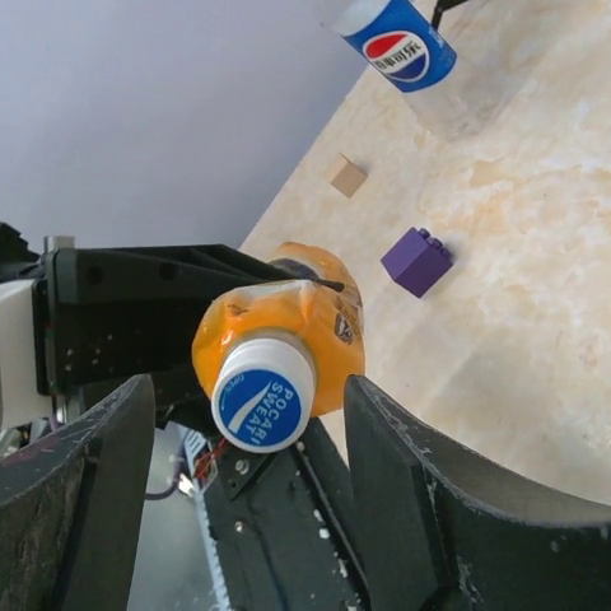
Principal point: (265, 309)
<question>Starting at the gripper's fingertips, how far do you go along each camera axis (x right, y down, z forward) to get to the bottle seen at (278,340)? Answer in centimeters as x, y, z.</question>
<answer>(0.8, -1.0, 3.5)</answer>
